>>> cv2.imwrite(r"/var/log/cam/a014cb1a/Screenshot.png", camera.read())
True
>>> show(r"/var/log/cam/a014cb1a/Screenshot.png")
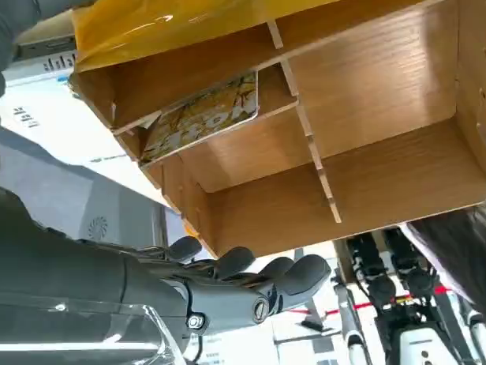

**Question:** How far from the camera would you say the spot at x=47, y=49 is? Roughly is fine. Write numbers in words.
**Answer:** Twenty centimetres.

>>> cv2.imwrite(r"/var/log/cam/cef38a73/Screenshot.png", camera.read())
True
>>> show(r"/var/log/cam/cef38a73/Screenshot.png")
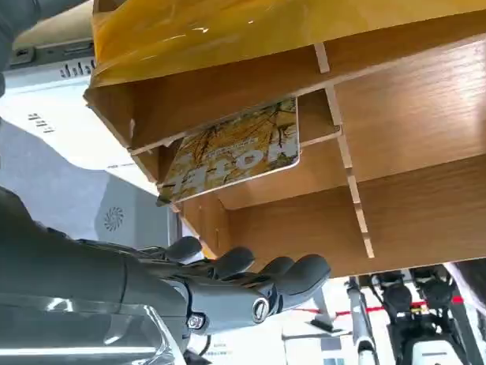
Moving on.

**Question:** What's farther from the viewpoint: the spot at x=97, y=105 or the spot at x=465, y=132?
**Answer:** The spot at x=465, y=132.

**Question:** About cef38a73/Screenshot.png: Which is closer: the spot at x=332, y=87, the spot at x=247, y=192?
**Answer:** The spot at x=332, y=87.

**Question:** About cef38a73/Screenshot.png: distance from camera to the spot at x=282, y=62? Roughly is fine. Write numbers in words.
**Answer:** Fifteen centimetres.

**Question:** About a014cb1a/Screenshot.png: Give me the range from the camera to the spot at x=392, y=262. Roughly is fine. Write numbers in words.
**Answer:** One hundred eighty-eight centimetres.

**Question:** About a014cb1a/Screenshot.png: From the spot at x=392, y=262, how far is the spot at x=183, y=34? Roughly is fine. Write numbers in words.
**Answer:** One hundred ninety-nine centimetres.

